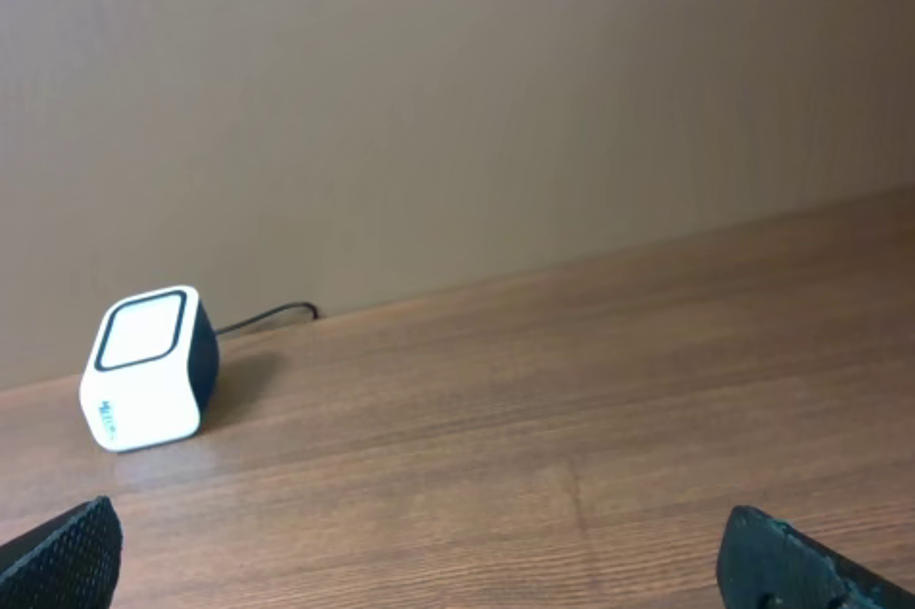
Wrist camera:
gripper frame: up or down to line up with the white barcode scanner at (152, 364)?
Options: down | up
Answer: down
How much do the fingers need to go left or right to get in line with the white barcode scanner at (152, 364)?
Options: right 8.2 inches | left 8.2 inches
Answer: left 8.2 inches
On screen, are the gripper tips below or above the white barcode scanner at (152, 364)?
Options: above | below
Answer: below
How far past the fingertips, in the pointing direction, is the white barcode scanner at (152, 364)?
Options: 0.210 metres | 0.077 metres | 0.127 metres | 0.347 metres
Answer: 0.347 metres
